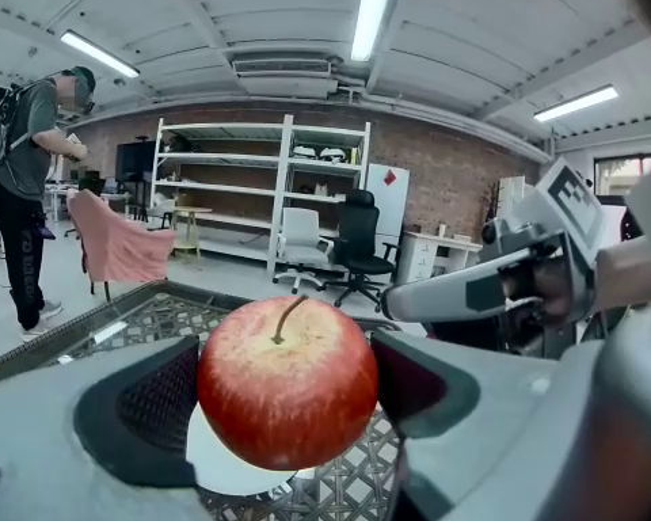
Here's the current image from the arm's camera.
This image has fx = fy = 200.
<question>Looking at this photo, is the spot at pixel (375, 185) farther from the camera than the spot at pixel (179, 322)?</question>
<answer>yes</answer>
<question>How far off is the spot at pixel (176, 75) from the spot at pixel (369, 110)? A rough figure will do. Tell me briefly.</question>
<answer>It comes to 3.3 metres.</answer>
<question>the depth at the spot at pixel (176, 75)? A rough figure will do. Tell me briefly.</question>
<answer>Maybe 2.0 metres.</answer>
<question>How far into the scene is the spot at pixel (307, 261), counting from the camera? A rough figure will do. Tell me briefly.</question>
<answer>2.2 metres.</answer>
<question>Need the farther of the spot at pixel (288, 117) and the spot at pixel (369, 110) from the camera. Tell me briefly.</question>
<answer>The spot at pixel (369, 110) lies farther out.</answer>
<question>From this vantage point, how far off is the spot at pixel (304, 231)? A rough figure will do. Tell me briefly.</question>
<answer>Estimated at 2.5 metres.</answer>
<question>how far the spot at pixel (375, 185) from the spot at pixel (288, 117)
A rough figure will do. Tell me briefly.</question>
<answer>The distance is about 1.4 metres.</answer>
